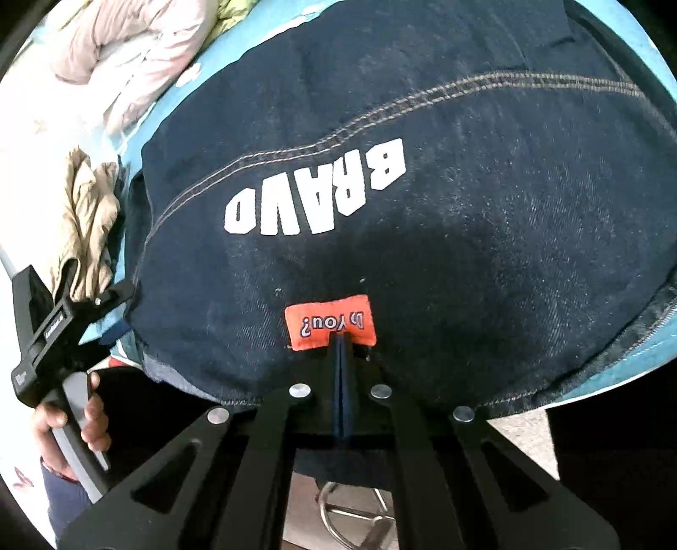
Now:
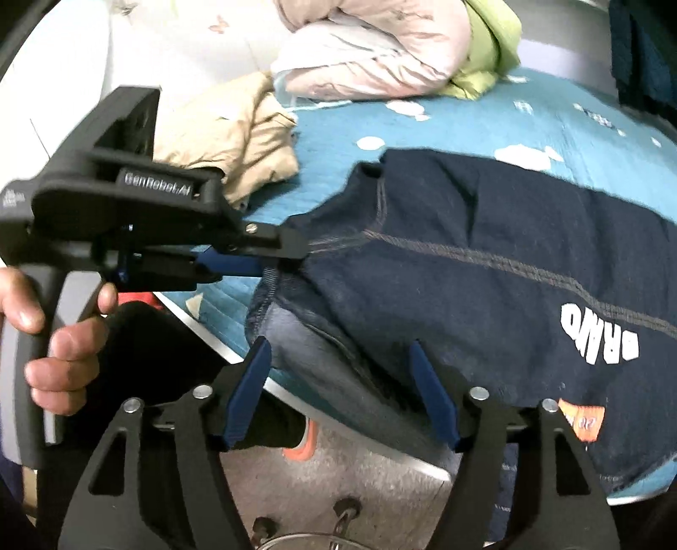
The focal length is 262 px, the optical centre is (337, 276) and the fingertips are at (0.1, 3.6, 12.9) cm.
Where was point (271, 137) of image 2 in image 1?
[86, 205]
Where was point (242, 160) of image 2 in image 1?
[81, 237]
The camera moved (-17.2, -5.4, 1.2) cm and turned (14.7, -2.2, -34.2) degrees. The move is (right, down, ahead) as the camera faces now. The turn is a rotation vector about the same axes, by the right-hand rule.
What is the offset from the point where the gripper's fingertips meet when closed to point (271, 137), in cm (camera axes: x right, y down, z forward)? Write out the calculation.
Same point in image 1: (86, 205)
Lens distortion: too large to triangulate
Depth by eye ≈ 27.7 cm
Right of the camera ≈ -7.9 cm
Down from the camera ≈ -16.7 cm
From the fingertips = (right, down, depth) - fingertips = (-7.9, -16.7, 27.7) - (0.1, 3.6, 12.9) = (-8.0, -20.3, 14.8) cm
If I closed now, would that point be between the fingertips? no
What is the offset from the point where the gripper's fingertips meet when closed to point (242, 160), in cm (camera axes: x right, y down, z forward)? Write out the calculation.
Same point in image 1: (81, 237)
Lens distortion: too large to triangulate
Depth by eye ≈ 26.4 cm
Right of the camera ≈ -10.8 cm
Down from the camera ≈ -13.1 cm
From the fingertips = (right, down, depth) - fingertips = (-10.8, -13.1, 26.4) - (0.1, 3.6, 12.9) = (-10.9, -16.7, 13.5) cm
If I closed now, would that point be between the fingertips? no
